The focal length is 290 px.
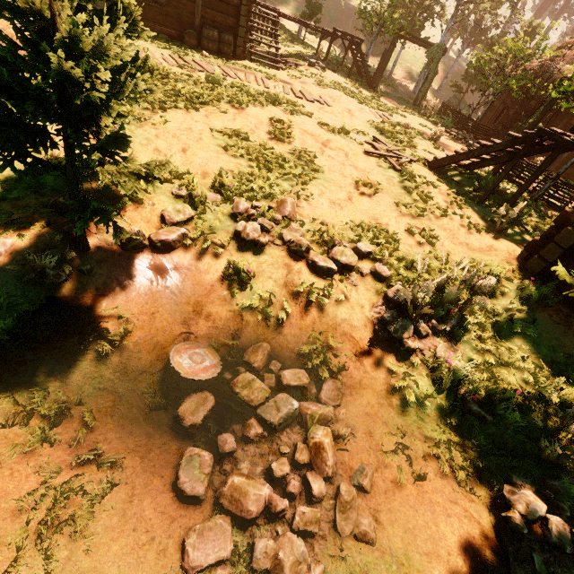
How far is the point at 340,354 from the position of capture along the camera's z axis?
16.3 feet

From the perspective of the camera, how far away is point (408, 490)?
3846 mm

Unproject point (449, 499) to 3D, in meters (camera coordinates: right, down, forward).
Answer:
(2.18, 2.85, 3.85)

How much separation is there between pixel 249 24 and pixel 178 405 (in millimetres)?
17035

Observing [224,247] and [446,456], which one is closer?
[446,456]

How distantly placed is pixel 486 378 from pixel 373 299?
7.46ft

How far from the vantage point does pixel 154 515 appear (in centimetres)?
310

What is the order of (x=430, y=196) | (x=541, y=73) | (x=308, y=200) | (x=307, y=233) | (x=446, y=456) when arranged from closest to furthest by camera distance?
(x=446, y=456) < (x=307, y=233) < (x=308, y=200) < (x=430, y=196) < (x=541, y=73)

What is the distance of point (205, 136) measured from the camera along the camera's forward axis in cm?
740

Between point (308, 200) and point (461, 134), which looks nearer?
point (308, 200)

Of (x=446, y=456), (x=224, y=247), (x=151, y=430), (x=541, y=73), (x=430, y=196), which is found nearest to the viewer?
(x=151, y=430)

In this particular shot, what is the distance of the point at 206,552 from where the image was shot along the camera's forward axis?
291 cm

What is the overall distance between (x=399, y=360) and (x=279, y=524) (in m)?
3.01

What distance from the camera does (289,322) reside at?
16.8ft

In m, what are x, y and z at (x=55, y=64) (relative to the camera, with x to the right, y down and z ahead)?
(-1.85, -1.78, 2.29)

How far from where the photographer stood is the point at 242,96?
962 cm

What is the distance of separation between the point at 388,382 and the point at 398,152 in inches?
319

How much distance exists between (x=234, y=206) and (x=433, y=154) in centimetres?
987

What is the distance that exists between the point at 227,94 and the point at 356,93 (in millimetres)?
9888

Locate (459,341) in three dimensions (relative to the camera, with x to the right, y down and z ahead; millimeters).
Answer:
(3114, 979, 5176)

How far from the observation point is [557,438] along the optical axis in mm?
4156

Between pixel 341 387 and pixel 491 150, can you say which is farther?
pixel 491 150

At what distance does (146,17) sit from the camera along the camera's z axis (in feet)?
40.0
